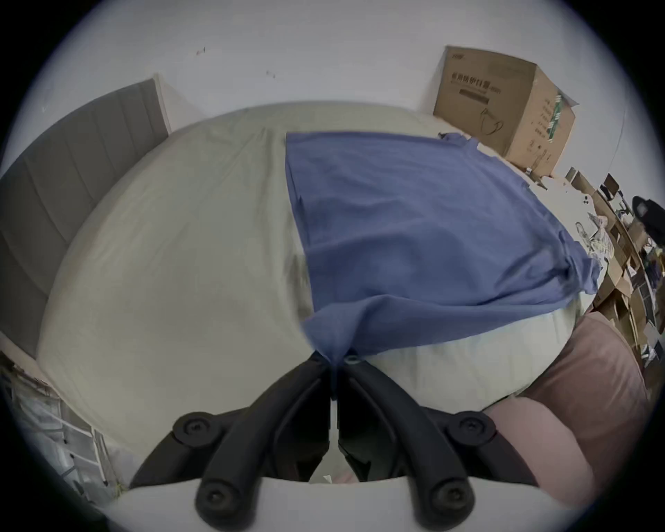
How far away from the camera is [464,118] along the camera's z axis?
0.65m

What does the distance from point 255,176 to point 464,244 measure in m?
0.28

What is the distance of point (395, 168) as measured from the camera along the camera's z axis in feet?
0.90

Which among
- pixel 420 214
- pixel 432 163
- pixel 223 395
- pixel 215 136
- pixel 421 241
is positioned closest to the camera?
pixel 223 395

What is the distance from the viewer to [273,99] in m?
0.71

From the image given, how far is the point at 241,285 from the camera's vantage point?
15.1 cm

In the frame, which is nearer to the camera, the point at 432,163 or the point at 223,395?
the point at 223,395

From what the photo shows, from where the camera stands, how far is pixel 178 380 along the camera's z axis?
100 mm

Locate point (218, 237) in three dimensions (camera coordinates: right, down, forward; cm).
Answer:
(-11.8, -3.1, 18.1)

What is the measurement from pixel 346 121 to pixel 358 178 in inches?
13.64

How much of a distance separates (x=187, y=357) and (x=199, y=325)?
0.03 meters

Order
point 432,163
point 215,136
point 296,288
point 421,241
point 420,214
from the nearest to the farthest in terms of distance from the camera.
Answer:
point 296,288 < point 421,241 < point 420,214 < point 432,163 < point 215,136

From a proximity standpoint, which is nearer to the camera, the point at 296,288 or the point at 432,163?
the point at 296,288

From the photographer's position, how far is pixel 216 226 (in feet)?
0.62

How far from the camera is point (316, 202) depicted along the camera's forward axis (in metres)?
0.21

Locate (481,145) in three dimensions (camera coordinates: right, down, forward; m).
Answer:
(0.630, -0.514, 0.568)

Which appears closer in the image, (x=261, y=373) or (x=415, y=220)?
(x=261, y=373)

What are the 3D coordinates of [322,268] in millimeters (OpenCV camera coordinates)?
(-8, 2, 165)

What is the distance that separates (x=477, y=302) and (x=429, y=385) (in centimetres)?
8.9

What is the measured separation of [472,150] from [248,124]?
2.145ft

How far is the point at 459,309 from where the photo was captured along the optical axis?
0.14 m

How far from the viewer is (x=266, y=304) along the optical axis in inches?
5.64

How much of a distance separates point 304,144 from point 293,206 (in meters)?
0.19
